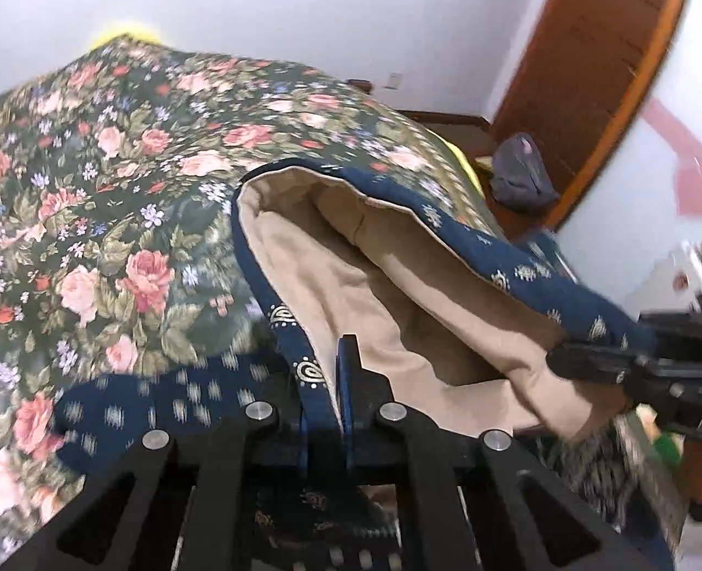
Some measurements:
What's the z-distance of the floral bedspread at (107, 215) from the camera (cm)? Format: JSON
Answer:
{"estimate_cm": 26.7}
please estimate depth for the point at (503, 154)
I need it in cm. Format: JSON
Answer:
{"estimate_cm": 150.1}
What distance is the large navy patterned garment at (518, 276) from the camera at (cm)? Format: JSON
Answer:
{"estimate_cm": 13.6}
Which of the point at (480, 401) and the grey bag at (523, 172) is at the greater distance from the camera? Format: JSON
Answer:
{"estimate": "grey bag at (523, 172)"}
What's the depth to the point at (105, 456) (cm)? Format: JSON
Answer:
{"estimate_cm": 13.0}
